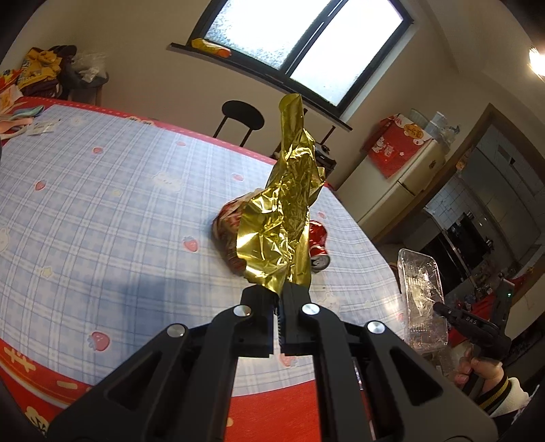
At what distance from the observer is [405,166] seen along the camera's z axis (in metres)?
1.445

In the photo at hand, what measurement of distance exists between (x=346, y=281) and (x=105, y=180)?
21.66 inches

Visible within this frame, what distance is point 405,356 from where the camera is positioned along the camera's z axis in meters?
0.045

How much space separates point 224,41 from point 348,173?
5.648ft

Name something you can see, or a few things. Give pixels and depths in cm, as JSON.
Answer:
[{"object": "gold foil wrapper", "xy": [282, 217], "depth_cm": 10.5}]

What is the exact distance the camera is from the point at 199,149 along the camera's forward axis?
20.18 inches

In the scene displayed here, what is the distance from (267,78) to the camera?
1136mm

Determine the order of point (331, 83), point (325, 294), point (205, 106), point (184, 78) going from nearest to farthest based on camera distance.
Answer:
point (325, 294) < point (184, 78) < point (205, 106) < point (331, 83)

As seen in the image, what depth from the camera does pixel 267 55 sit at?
3.647 ft

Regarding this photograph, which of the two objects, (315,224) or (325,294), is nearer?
(325,294)

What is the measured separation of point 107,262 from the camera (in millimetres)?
212

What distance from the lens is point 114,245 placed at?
233 millimetres

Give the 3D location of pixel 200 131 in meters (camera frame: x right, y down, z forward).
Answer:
(-0.488, -0.586, 1.277)

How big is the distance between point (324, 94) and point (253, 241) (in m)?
1.809

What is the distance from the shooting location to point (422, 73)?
4.206 feet

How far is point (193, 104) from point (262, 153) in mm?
686

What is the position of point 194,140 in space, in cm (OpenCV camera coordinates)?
(-22.0, -21.8, 53.2)

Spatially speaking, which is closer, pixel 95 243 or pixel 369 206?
pixel 95 243
